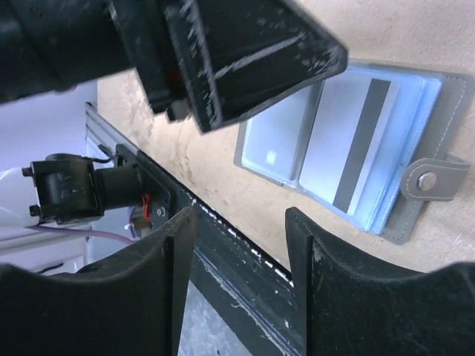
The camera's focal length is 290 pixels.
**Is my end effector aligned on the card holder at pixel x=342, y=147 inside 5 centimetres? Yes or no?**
No

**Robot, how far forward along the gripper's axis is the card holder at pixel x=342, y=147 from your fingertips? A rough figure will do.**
6 centimetres

